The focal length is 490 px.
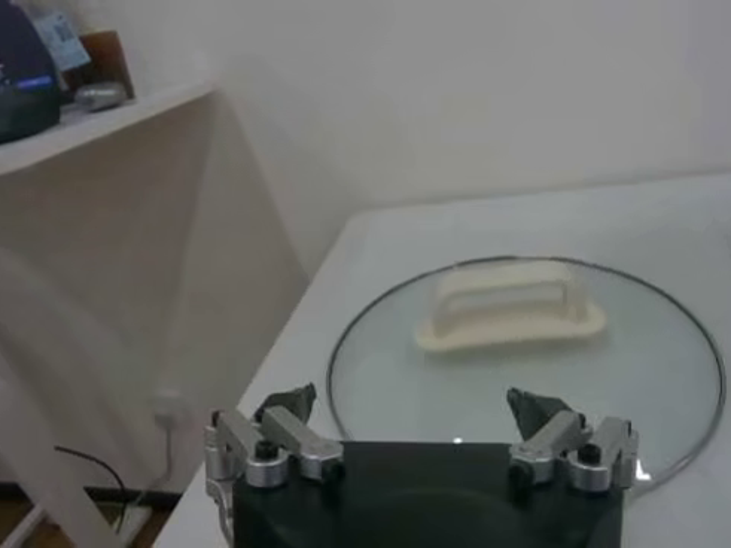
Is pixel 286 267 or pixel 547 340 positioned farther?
pixel 286 267

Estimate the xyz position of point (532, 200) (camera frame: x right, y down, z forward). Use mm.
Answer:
(210, -92, 602)

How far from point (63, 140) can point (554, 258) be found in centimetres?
47.4

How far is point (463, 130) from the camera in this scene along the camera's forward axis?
24.34 inches

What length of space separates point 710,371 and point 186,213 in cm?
71.0

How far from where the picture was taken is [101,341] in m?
0.97

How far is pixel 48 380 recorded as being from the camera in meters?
1.07

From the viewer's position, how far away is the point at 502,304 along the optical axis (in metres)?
0.35

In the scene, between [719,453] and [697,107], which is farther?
[697,107]

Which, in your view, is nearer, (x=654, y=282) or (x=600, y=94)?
(x=654, y=282)

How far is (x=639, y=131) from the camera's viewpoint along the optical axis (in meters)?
0.57

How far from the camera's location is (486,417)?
1.075 feet

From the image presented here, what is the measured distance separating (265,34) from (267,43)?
0.01 m

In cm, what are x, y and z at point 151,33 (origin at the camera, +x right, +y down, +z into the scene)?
(-27.9, -31.4, 65.6)

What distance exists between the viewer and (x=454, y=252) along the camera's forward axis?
1.737 ft

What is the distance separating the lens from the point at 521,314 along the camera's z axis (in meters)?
0.35

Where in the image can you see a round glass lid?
[514, 307]

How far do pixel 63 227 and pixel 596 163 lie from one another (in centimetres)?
84.0
